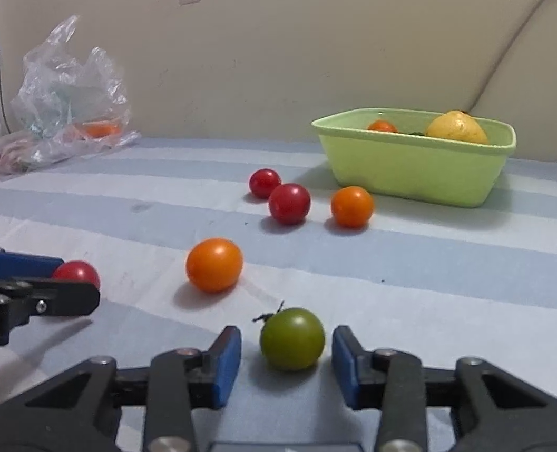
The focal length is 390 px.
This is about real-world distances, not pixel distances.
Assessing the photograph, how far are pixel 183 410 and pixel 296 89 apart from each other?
50.1 cm

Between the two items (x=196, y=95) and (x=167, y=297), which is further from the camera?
(x=196, y=95)

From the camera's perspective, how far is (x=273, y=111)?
1.776ft

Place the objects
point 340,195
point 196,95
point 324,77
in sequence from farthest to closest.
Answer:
point 196,95, point 324,77, point 340,195

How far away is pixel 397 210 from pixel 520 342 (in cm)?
15.7

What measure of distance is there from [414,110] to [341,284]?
0.989 ft

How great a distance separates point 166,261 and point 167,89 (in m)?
0.416

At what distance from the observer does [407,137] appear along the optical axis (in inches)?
11.05

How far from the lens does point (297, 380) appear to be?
0.512 ft

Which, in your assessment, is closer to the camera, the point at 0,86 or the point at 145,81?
the point at 145,81

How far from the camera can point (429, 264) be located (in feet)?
0.744

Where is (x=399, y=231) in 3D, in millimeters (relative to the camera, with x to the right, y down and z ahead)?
(85, 3, 267)

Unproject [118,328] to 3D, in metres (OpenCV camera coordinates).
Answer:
(-0.088, 0.055, 0.197)

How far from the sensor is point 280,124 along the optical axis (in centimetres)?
54.5

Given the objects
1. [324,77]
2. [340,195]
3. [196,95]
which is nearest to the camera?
[340,195]

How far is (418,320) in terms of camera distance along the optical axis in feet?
0.605

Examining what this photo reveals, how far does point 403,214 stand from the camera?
0.951 feet

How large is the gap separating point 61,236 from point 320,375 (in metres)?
0.258

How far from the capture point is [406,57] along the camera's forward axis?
44.5 cm

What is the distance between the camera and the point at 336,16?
0.450 meters

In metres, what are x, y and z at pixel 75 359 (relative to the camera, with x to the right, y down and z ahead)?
(-0.105, 0.068, 0.175)

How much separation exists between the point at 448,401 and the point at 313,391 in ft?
0.250

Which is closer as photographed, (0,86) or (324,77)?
(324,77)
